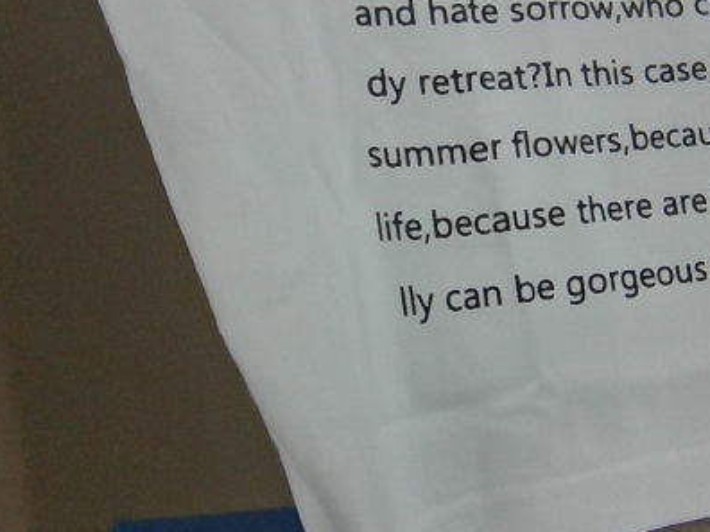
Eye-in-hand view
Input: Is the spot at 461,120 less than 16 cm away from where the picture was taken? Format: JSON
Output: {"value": false}
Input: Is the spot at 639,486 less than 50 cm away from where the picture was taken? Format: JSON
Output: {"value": true}
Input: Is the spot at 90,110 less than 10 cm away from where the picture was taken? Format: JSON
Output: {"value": false}
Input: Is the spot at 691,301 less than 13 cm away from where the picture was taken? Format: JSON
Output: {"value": false}
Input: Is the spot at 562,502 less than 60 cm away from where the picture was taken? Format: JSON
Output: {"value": true}
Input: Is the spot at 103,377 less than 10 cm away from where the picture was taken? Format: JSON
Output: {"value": false}
